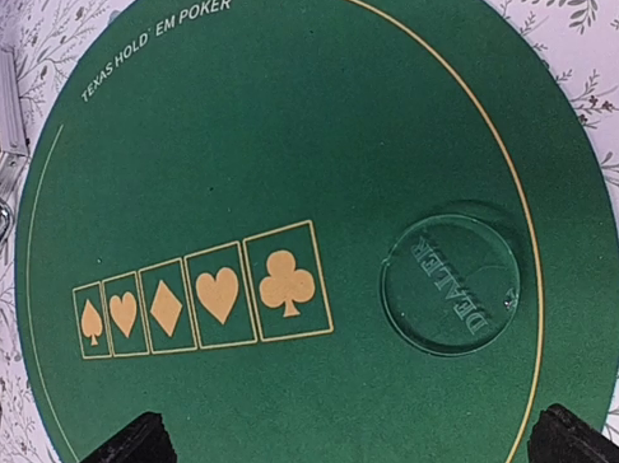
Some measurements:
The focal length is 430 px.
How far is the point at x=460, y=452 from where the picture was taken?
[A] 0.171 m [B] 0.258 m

A

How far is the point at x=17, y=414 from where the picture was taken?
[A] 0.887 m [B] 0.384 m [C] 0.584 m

B

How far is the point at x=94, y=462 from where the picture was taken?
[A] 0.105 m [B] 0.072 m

B

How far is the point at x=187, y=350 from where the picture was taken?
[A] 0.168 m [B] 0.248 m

B

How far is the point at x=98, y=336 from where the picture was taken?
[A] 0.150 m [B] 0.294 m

B

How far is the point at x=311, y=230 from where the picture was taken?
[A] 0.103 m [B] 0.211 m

B

